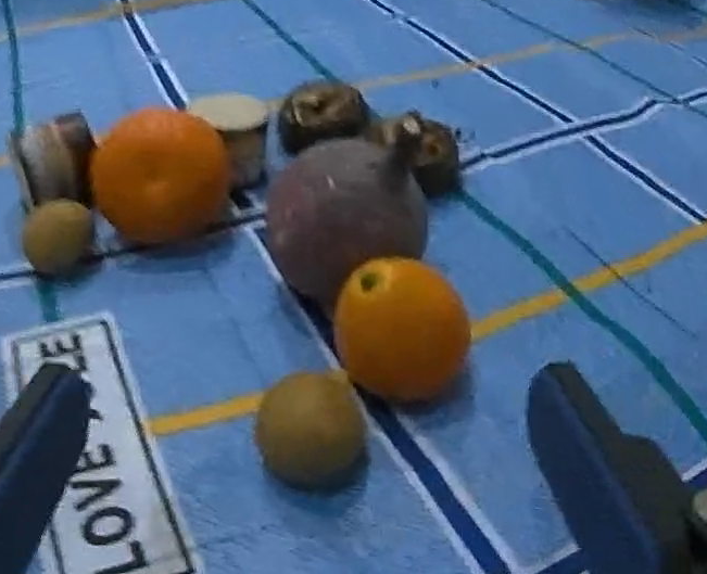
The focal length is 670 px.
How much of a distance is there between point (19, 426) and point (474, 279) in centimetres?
15.5

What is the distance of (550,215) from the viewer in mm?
240

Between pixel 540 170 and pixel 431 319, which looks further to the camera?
pixel 540 170

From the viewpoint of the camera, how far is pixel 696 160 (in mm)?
265

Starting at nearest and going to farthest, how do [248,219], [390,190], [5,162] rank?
[390,190] → [248,219] → [5,162]

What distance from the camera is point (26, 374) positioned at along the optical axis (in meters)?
0.18

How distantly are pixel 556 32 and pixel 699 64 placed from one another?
0.313ft

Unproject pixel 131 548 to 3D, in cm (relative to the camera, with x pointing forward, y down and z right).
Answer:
(14.1, 6.3, -5.0)

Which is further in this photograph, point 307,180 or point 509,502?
point 307,180

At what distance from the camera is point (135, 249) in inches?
8.69

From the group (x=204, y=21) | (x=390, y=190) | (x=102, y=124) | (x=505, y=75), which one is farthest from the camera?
(x=204, y=21)

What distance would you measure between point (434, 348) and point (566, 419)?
69 millimetres

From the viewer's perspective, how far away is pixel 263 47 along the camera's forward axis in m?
0.35

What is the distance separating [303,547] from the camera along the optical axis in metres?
0.14

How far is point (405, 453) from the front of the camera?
6.48 inches

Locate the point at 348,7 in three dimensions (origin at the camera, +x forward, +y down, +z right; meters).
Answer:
(0.395, -0.177, -0.002)

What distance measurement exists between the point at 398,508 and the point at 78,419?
7.9 centimetres

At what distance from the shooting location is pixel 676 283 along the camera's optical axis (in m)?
0.21

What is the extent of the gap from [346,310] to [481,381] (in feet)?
0.15

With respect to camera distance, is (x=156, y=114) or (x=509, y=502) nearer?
(x=509, y=502)

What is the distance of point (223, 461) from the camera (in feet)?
0.53

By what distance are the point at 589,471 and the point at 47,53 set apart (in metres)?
0.37

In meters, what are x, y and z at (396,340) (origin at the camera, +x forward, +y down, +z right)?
(0.163, 0.013, 0.011)
